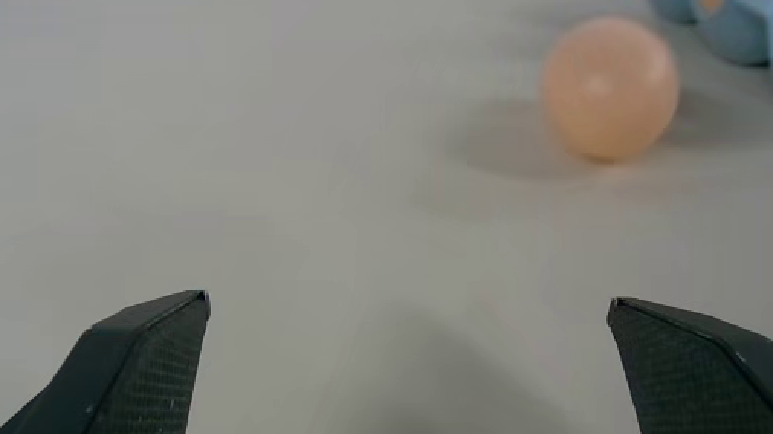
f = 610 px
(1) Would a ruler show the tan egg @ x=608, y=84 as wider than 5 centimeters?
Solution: No
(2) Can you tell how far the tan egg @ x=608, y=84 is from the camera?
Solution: Approx. 17.0 centimeters
